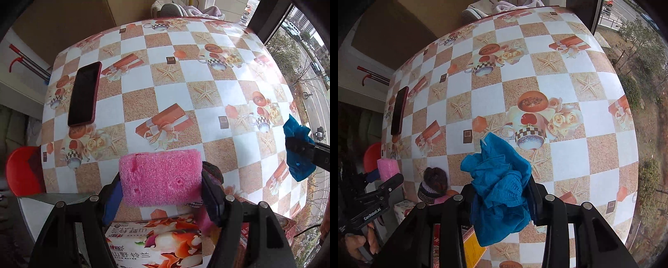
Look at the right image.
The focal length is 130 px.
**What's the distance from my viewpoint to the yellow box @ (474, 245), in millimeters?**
151

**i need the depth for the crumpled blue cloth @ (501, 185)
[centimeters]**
8.4

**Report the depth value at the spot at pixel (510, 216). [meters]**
0.087

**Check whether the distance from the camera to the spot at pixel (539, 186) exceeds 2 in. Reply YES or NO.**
YES

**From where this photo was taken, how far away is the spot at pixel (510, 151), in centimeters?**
10.2

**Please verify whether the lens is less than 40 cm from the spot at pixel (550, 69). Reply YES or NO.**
YES

